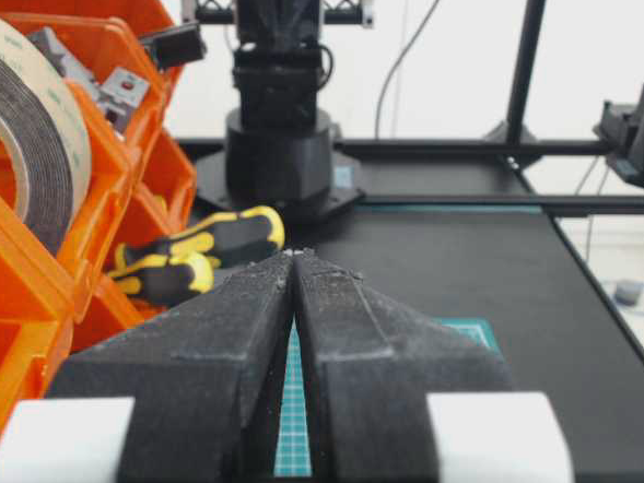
> Distance from the spot at (x=531, y=328) to the spot at (x=596, y=203)? Use m. Just the number.
0.779
> Is the spot at (x=215, y=246) or the spot at (x=539, y=310) the nearer one?
spot at (x=539, y=310)
> Does the camera see the spot at (x=596, y=203) from a shorter distance than the spot at (x=159, y=216)?
No.
